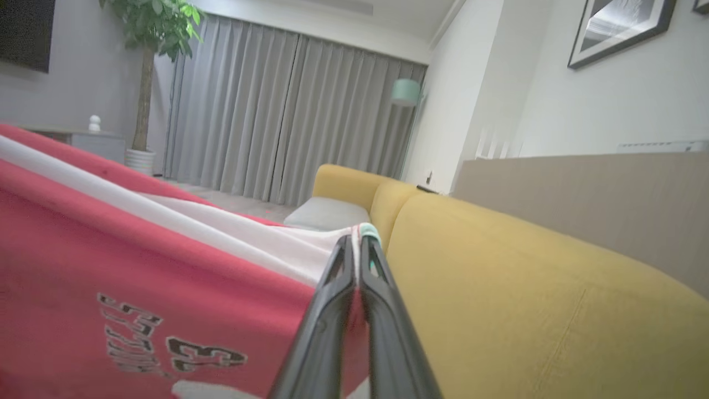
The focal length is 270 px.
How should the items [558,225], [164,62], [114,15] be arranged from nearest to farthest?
[558,225] < [114,15] < [164,62]

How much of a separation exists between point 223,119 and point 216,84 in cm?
40.9

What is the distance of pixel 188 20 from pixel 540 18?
302.9 centimetres

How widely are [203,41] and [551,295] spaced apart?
13.515 feet

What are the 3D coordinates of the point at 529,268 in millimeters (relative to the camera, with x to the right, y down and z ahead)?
(271, 72, 419)

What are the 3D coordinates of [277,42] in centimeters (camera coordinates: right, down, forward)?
(-90.8, -210.5, 316.4)

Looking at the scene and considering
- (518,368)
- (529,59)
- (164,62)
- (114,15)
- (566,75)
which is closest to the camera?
(518,368)

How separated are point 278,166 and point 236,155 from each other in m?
0.529

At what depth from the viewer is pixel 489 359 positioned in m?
0.413

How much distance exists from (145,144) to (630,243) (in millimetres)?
3623

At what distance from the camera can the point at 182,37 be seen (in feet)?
8.145

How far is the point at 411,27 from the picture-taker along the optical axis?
9.828 feet

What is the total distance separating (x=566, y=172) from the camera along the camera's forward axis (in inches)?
30.47

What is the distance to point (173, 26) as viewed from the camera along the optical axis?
8.053 ft

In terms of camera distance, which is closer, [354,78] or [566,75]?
[566,75]

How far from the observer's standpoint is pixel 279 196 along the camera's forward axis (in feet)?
11.492

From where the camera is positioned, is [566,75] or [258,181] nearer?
[566,75]

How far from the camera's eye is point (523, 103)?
150.9cm

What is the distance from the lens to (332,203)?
2.360 m

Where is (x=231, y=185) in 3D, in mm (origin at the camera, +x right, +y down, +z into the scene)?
(-1566, -465, 3458)

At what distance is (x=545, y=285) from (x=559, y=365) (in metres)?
0.102

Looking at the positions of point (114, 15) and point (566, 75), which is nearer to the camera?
point (566, 75)

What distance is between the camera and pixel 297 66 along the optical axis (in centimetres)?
321.9
